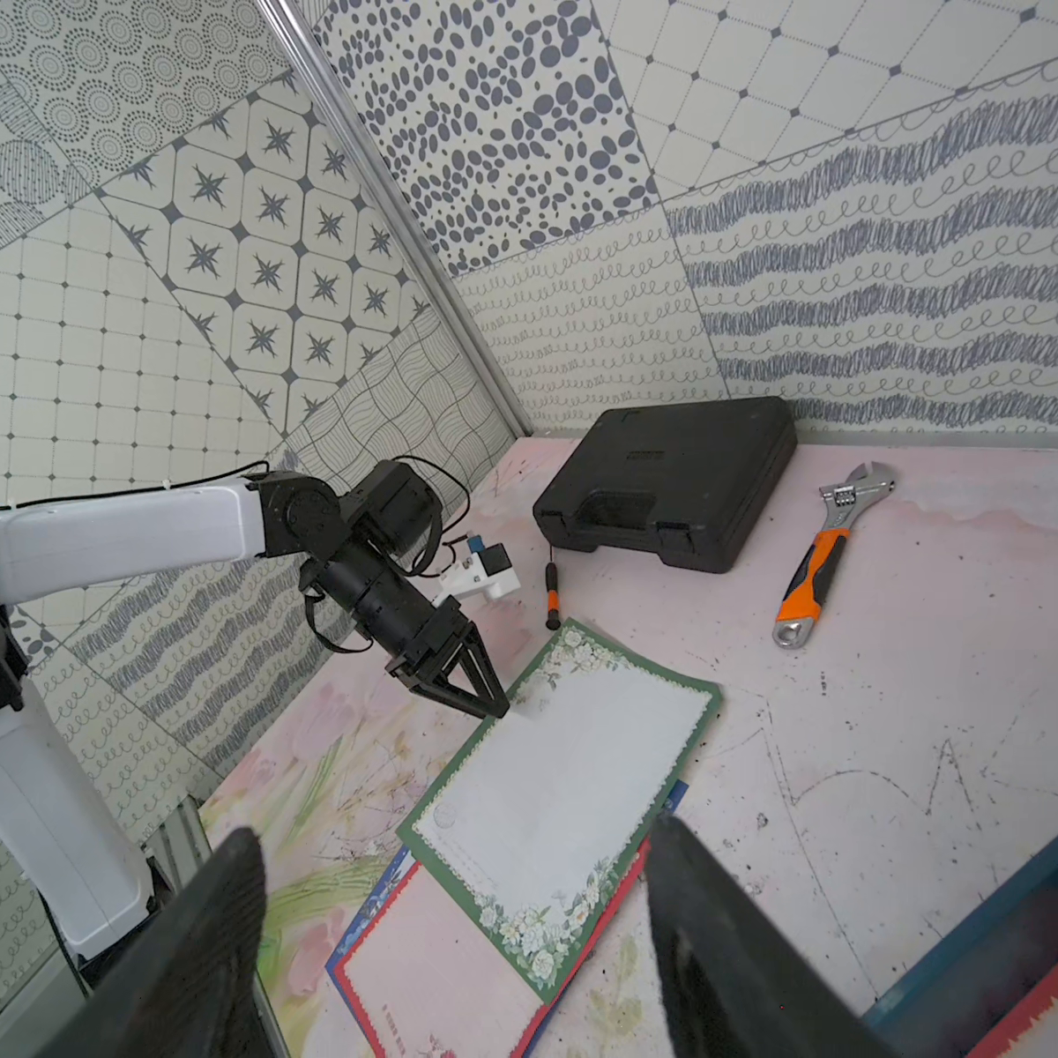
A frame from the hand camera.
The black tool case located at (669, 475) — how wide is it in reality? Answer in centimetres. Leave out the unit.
22.4
